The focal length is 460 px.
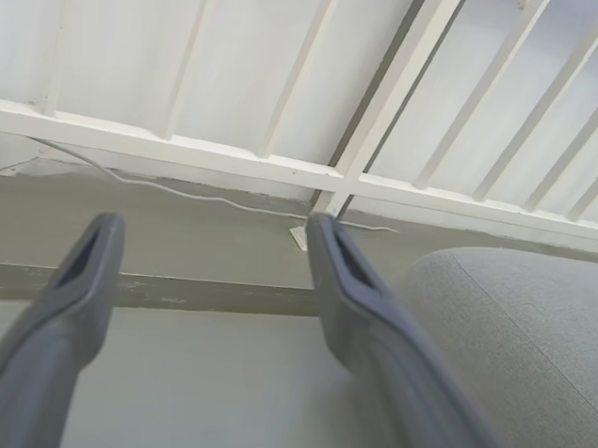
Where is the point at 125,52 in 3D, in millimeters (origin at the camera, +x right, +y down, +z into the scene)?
(-335, -338, 837)

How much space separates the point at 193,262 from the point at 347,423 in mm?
357

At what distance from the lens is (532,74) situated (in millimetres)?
1054

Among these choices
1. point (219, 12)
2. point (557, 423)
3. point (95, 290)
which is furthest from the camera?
point (219, 12)

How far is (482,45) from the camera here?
1.064 metres

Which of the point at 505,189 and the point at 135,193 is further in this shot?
the point at 505,189

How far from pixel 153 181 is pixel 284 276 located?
1.143 ft

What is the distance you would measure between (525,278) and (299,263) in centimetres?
40.5

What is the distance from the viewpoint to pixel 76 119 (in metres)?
0.656

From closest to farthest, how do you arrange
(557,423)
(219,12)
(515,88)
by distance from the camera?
(557,423), (219,12), (515,88)

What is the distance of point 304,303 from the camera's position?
0.906 metres

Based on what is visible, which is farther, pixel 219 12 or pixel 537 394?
pixel 219 12

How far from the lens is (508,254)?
72.2 cm

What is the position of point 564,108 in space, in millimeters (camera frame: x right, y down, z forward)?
(578, -258, 1136)

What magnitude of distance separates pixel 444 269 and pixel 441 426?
2.105 ft

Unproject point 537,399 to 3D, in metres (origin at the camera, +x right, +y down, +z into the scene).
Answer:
(0.244, 0.183, 0.544)

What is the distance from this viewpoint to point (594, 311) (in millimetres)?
642

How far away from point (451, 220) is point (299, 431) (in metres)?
0.864

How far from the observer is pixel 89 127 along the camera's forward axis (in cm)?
65.6

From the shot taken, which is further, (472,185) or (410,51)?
(472,185)

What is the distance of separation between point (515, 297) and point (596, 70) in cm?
73.4

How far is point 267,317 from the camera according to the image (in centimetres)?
87.8

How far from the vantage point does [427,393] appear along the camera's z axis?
0.070 m
